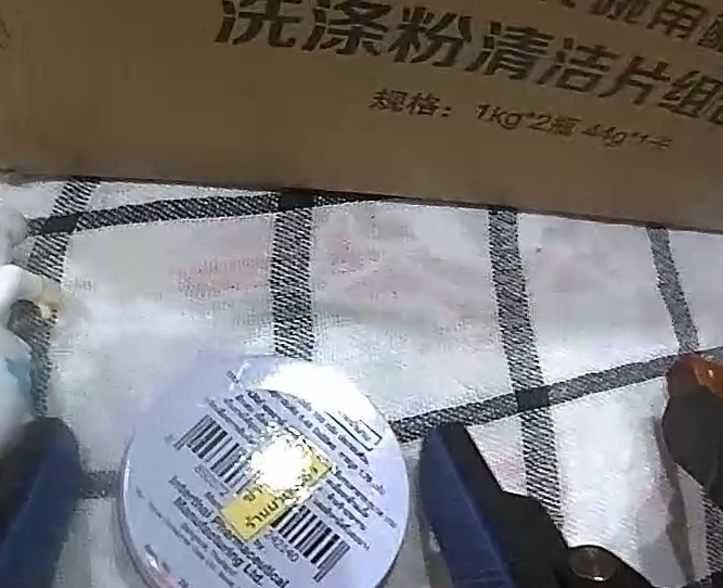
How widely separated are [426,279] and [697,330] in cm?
8.1

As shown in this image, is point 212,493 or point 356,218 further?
point 356,218

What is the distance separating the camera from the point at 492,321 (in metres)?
0.15

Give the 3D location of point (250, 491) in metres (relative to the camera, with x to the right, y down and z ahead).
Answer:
(-0.017, 0.032, 0.103)

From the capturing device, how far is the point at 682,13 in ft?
0.33

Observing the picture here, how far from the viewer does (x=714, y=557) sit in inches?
5.45

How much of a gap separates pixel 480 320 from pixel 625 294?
45 millimetres

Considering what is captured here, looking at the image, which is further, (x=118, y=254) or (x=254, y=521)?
(x=118, y=254)

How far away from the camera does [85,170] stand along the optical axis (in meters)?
0.13

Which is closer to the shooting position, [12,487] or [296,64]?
[12,487]

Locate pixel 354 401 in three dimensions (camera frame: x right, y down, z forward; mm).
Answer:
(-1, 19, 114)

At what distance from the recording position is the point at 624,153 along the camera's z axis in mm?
142

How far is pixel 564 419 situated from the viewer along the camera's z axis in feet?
0.47

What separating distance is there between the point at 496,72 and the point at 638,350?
3.24 inches

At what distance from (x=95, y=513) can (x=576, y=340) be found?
0.11 meters

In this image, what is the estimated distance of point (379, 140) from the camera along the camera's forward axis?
13.2 centimetres

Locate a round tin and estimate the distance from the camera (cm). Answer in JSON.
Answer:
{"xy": [265, 495], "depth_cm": 10.4}

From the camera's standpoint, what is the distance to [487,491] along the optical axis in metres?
0.10
